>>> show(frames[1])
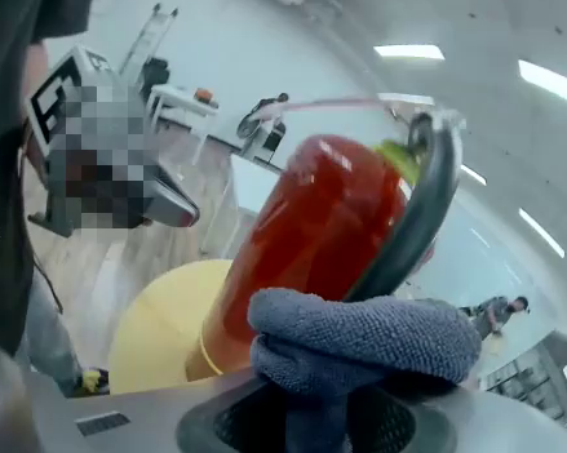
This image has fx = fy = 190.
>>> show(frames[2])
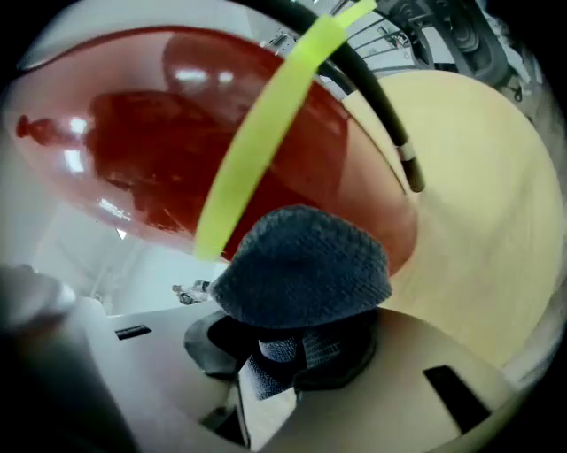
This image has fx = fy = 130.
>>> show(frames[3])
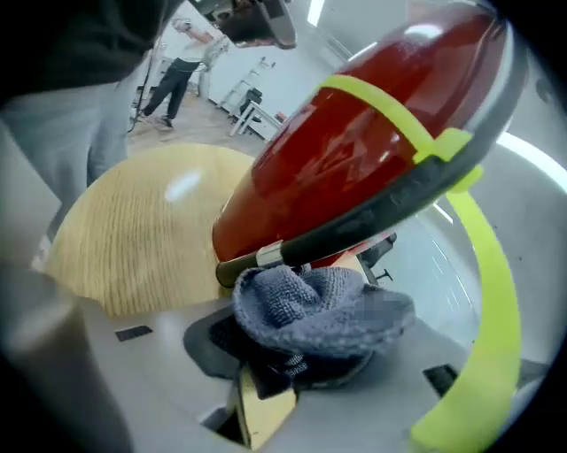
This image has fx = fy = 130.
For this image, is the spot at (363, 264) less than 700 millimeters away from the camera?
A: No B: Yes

A

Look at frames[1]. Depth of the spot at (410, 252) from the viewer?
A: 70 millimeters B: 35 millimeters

A

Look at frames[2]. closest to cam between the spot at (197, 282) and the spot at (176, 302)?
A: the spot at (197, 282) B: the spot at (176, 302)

B

